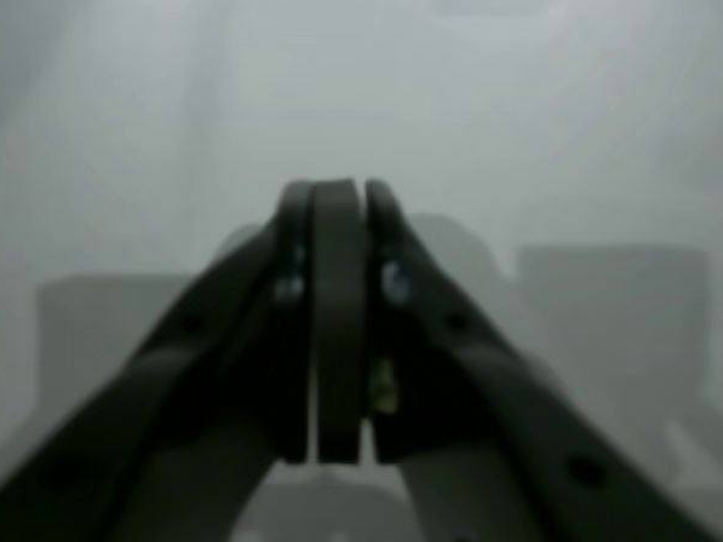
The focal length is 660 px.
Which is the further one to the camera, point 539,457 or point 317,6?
point 317,6

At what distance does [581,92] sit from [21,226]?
0.152 metres

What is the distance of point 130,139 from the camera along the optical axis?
0.552 ft

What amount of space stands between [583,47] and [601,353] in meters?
0.078

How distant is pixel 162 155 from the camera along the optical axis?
16.9 cm

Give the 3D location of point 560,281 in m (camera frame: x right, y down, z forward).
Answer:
(0.050, 0.002, 0.172)

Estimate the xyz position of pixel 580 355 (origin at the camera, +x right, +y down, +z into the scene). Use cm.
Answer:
(5.7, 2.2, 17.6)

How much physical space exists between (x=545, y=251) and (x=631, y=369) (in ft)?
0.128

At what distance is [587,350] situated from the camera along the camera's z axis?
6.92 inches

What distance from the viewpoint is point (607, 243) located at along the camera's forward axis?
0.168m

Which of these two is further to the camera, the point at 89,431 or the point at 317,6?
the point at 317,6

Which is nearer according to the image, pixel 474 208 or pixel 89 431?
pixel 89 431

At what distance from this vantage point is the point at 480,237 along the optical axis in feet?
0.557

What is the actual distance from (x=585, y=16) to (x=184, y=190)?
10.8 centimetres

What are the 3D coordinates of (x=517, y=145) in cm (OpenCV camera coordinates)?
(3.8, -3.1, 16.3)

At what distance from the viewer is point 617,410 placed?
0.588 feet

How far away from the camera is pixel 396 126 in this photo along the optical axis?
0.163m

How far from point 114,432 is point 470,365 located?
0.128 ft

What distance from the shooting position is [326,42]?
159 millimetres

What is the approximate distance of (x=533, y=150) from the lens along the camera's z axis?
0.163 m

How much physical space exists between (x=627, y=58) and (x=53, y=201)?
151mm
